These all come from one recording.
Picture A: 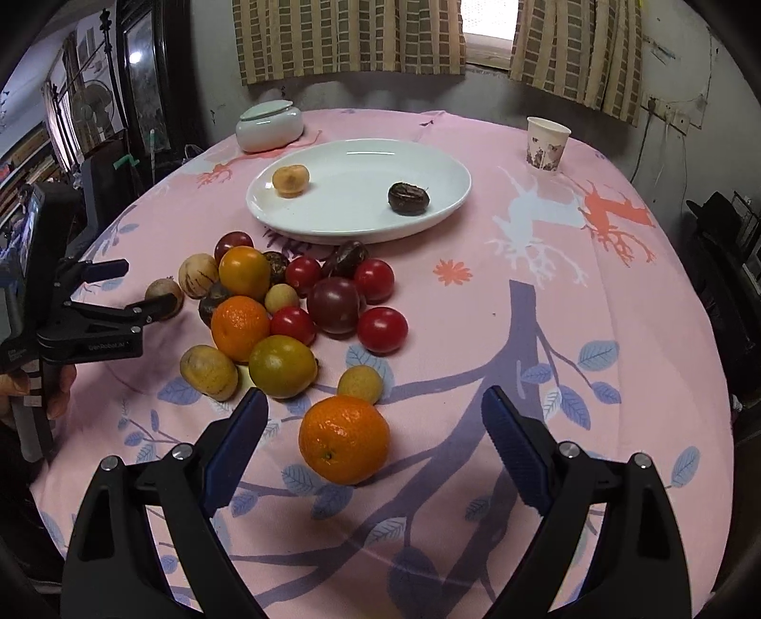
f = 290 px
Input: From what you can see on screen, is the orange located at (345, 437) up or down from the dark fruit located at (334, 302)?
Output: down
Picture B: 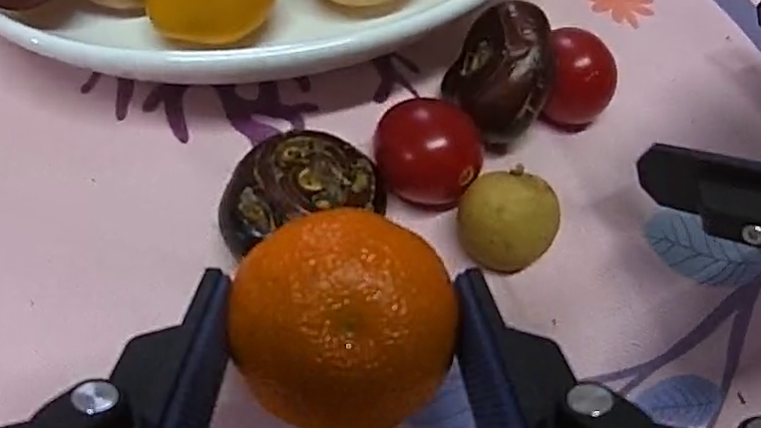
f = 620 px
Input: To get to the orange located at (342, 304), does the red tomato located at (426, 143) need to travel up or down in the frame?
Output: down
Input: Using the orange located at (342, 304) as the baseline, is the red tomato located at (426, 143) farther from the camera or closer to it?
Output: farther
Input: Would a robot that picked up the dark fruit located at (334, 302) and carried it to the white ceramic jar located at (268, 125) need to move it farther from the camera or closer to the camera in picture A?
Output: farther
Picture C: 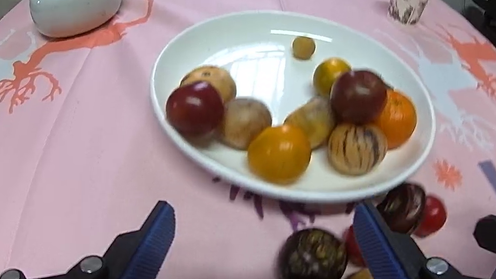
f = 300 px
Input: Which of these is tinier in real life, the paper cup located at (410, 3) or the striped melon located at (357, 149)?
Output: striped melon
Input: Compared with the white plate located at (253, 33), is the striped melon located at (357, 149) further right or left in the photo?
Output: right
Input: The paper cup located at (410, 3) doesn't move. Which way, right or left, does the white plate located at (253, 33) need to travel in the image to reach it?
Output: right
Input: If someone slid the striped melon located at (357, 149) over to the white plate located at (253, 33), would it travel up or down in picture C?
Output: up
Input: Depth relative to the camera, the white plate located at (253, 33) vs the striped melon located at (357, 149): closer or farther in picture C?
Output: farther
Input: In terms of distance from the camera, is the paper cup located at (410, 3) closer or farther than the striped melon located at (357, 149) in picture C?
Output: farther
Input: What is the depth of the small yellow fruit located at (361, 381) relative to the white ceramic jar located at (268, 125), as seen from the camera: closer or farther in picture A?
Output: closer
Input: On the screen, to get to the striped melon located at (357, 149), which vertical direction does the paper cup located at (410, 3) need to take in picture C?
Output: down
